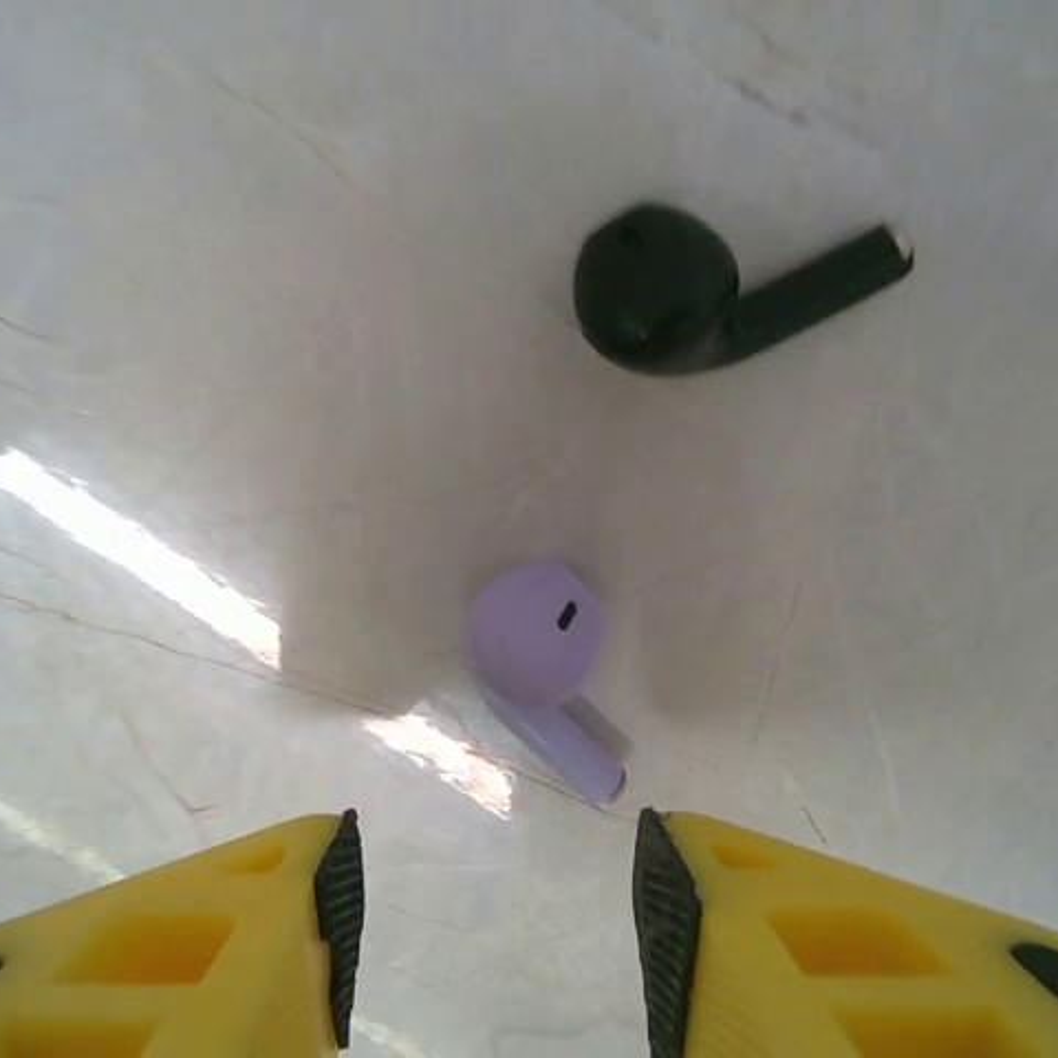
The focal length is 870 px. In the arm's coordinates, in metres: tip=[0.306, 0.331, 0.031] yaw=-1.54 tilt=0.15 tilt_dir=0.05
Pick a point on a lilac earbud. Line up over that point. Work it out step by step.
Lilac earbud: pixel (534, 622)
Spot straight below the gripper: (496, 763)
Gap right in the picture: about 0.005 m
Gap up in the picture: about 0.020 m
Picture right, in the arm's axes = (cos(yaw), sin(yaw)) = (cos(-1.54), sin(-1.54)) = (0.031, -1.000)
Picture up, in the arm's axes = (-sin(yaw), cos(yaw)) = (1.000, 0.031)
Move = gap right * picture right + gap up * picture up = 0.005 * (0.031, -1.000) + 0.020 * (1.000, 0.031) = (0.020, -0.004) m
Goal = tip + move = (0.306, 0.331) + (0.020, -0.004) = (0.326, 0.327) m
Length of the move = sqrt(0.020^2 + (-0.004)^2) = 0.02040 m
Lined up before moving (within 0.02 m)? 0.02040 >= 0.02, so no
